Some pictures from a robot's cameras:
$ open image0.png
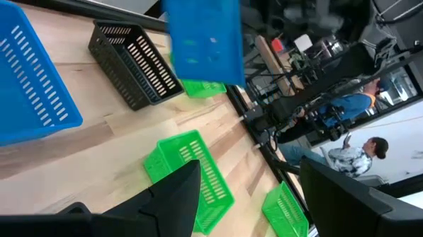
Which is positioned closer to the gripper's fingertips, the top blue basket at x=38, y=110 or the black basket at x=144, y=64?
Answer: top blue basket
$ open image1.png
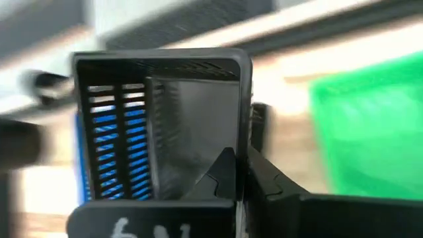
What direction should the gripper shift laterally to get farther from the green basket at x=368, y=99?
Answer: left
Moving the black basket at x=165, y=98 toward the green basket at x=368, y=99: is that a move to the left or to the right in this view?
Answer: right
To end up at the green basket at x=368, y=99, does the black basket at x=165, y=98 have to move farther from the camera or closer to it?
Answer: farther
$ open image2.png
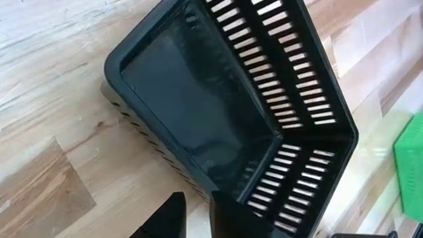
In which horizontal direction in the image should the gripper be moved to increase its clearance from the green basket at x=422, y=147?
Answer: left
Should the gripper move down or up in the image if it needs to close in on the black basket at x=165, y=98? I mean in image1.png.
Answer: up
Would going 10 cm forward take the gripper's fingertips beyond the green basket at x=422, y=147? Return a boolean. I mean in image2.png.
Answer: False
